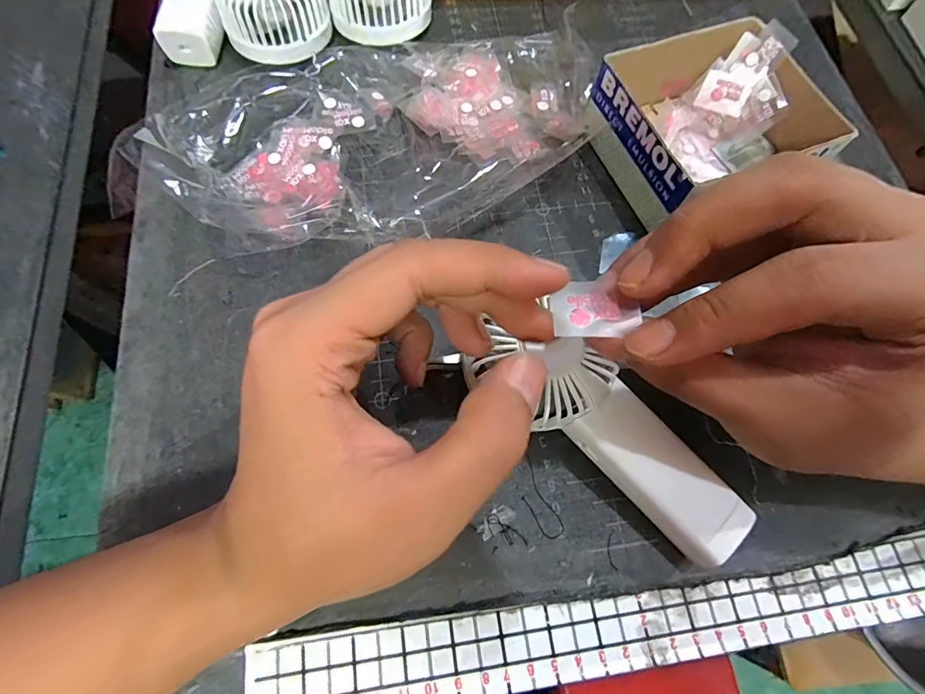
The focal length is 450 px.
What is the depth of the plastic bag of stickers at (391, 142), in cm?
26.2
